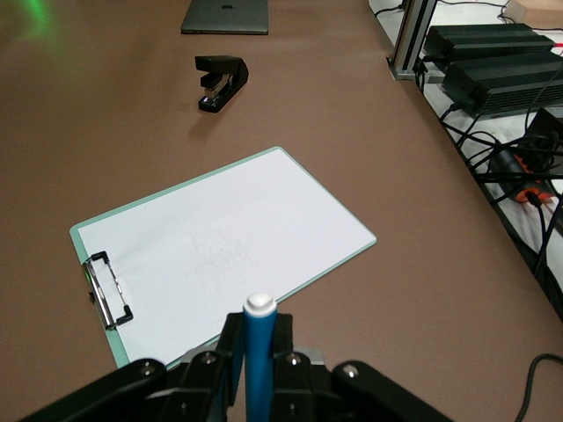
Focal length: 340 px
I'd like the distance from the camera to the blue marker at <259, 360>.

5.8 in.

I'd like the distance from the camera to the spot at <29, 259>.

15.0 in.

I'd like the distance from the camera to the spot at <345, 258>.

15.7 in.

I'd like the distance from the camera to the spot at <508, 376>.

12.6 in.

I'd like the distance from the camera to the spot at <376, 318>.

13.9 in.

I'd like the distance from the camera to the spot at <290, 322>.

5.9 in.

